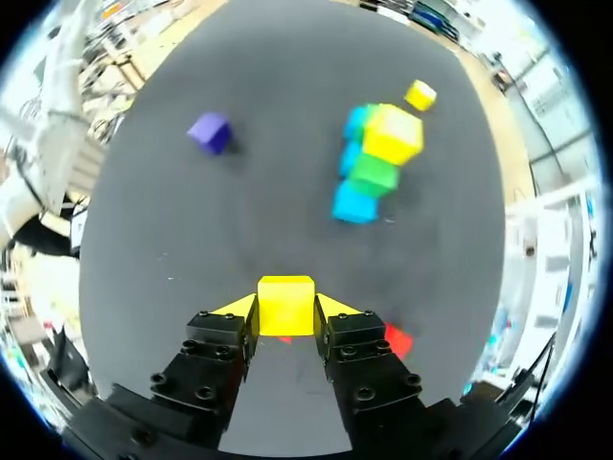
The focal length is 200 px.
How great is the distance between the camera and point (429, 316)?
0.184 metres

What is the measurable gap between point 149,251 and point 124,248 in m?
0.045

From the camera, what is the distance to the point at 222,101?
206mm

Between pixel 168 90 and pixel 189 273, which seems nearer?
pixel 189 273

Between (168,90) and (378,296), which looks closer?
(378,296)

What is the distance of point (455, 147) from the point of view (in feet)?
0.715

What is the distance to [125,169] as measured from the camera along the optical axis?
0.621 ft

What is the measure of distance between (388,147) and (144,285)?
0.877ft

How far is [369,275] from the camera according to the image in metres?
0.187

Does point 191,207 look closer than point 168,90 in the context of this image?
Yes

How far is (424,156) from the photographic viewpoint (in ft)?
0.690

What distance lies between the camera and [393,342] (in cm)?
15.0

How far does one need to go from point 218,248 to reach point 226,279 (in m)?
0.030

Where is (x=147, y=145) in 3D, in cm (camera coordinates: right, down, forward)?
(-18.7, -10.0, 19.5)

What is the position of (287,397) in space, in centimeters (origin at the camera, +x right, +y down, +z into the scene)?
(-0.6, 19.5, 16.4)

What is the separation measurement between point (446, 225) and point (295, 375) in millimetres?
247

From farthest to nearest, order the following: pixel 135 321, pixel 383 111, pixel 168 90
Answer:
pixel 168 90, pixel 135 321, pixel 383 111

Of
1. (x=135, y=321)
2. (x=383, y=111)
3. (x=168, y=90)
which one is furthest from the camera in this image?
(x=168, y=90)

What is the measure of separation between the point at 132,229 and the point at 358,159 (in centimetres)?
24.7

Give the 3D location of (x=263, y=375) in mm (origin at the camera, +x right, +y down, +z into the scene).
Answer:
(-31, 160, 168)

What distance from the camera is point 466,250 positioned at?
19.7 cm

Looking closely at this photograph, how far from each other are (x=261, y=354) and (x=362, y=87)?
34.5cm

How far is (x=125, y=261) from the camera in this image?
17.5cm
